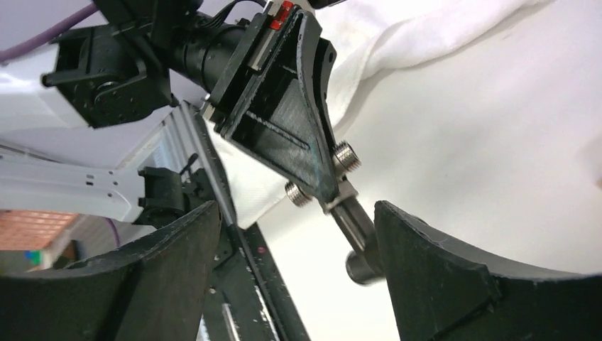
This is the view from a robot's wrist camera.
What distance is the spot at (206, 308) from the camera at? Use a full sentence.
The spot at (206, 308) is at a depth of 19.5 inches.
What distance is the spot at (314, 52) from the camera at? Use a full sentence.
The spot at (314, 52) is at a depth of 8.1 inches.
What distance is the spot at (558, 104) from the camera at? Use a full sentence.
The spot at (558, 104) is at a depth of 13.6 inches.
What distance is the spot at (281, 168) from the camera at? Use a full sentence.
The spot at (281, 168) is at a depth of 8.0 inches.
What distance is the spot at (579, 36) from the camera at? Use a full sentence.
The spot at (579, 36) is at a depth of 14.0 inches.
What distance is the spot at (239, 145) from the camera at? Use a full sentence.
The spot at (239, 145) is at a depth of 8.1 inches.
